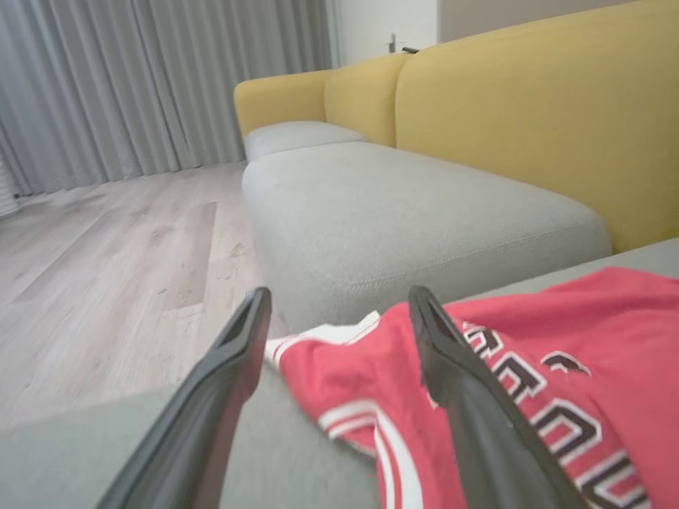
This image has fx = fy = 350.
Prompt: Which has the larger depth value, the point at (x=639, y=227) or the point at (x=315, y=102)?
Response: point at (x=315, y=102)

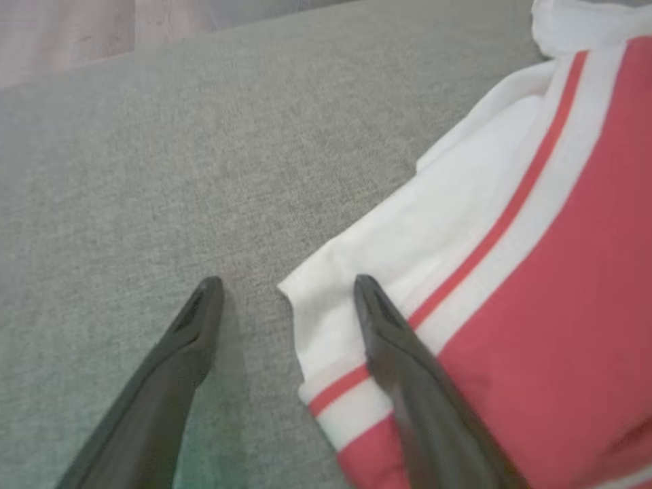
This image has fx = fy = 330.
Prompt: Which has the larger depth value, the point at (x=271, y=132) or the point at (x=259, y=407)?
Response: point at (x=271, y=132)

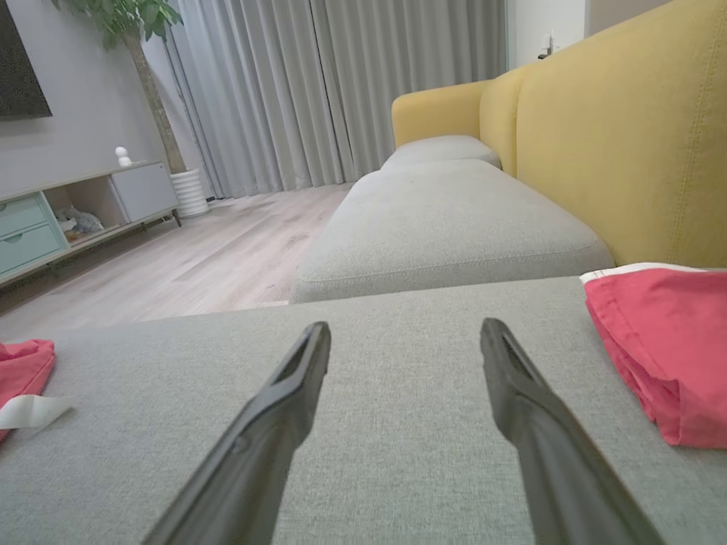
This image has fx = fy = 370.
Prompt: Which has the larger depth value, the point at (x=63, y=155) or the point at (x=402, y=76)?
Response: point at (x=402, y=76)

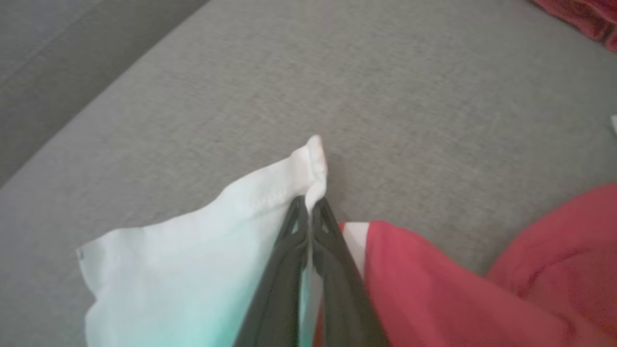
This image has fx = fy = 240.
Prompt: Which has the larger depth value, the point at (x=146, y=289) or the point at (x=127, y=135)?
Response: point at (x=127, y=135)

